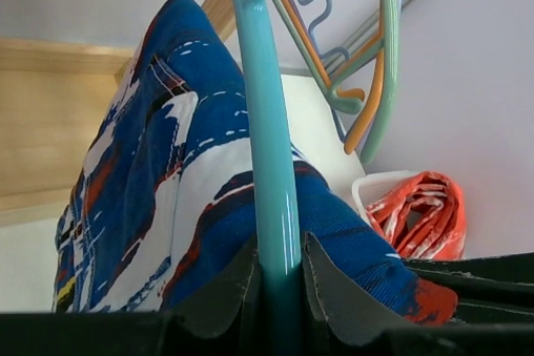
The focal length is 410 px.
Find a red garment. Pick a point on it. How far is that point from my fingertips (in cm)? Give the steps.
Where the fingertips would meet: at (282, 242), depth ~ 14.9 cm
Red garment: at (429, 193), depth ~ 69.7 cm
Forward = object depth - fingertip depth = 69.7 - 14.9 = 54.8 cm
Right of the fingertips ~ 25.4 cm
Down from the fingertips ~ -1.2 cm
Distance = sqrt(forward**2 + right**2 + down**2) = sqrt(54.8**2 + 25.4**2 + (-1.2)**2) = 60.4 cm
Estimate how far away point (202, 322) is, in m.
0.072
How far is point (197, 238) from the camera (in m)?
0.157
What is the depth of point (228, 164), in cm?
16.8
